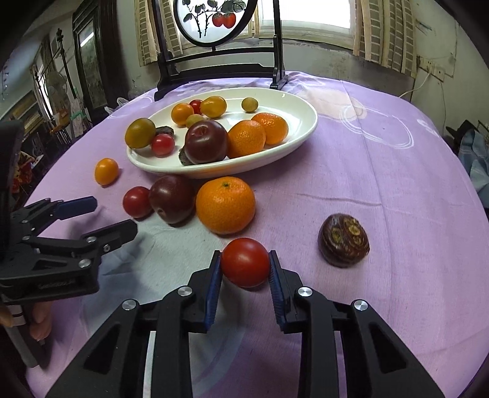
Which way should a virtual pan shift the view, left or right, so that the dark wrinkled fruit at (343, 240) drifts toward the edge?
Left
If you flipped this picture across its horizontal axis, on which side of the dark wrinkled fruit at (343, 240) would the dark plum at (206, 145) be: left or right?
Left
